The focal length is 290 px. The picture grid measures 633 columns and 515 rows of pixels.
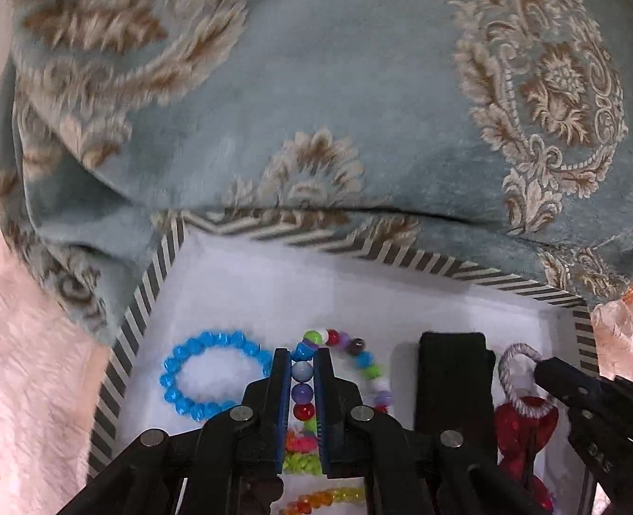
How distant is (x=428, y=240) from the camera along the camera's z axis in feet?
0.606

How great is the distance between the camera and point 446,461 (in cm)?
5.2

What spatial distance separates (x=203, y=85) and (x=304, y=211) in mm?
107

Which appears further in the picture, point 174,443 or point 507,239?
point 507,239

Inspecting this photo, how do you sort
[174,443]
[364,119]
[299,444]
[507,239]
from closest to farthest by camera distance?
[174,443] < [299,444] < [364,119] < [507,239]

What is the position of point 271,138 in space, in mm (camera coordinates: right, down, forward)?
(-26, -73, 165)

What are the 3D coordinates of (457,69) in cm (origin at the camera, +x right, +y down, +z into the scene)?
(8.6, -11.6, 13.4)

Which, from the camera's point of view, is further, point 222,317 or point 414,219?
point 414,219

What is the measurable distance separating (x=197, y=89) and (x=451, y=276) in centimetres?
20.6

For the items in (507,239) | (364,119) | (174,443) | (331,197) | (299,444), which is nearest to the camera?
(174,443)

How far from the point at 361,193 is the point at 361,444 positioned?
141 millimetres

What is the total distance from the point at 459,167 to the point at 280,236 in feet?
0.403

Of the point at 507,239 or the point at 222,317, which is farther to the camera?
the point at 507,239

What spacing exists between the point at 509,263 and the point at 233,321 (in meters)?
0.202

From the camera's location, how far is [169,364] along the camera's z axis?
14.2cm

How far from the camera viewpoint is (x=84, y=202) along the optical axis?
175 mm

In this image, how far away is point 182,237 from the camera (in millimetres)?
172

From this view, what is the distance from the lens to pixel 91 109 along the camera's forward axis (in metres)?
0.115

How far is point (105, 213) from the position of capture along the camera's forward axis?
7.03 inches

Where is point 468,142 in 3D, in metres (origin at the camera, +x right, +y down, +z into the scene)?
(0.096, -0.074, 0.155)

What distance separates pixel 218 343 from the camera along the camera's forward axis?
15.5 centimetres

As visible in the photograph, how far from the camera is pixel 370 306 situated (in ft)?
0.587

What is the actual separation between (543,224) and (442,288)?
0.386 feet
